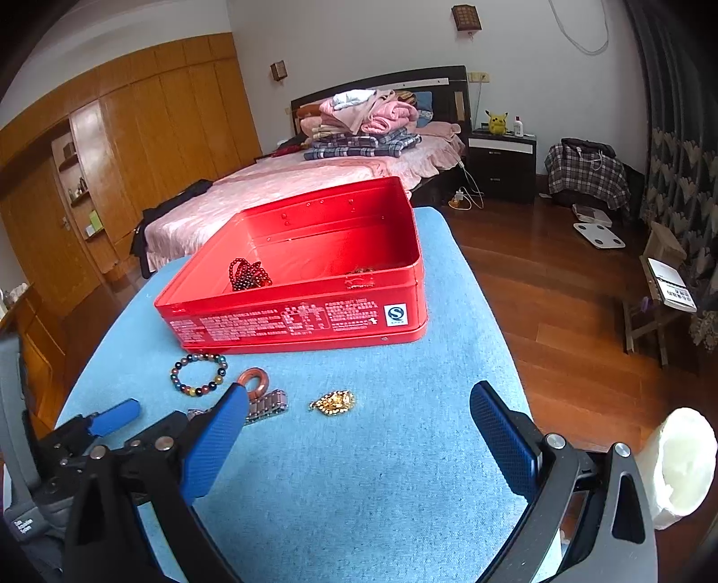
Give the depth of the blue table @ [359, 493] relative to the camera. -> 12.9 centimeters.
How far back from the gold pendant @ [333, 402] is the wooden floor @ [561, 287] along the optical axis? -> 73.9 centimeters.
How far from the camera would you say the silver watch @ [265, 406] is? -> 18.0 centimeters.
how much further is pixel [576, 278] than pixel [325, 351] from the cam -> 71.3 centimeters.
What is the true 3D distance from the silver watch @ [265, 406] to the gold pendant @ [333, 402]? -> 5.1 centimeters.
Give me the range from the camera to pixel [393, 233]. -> 34.6 centimeters.
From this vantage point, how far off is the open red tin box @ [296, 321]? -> 20.1 centimeters.
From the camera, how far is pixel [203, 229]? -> 75.5 centimeters.
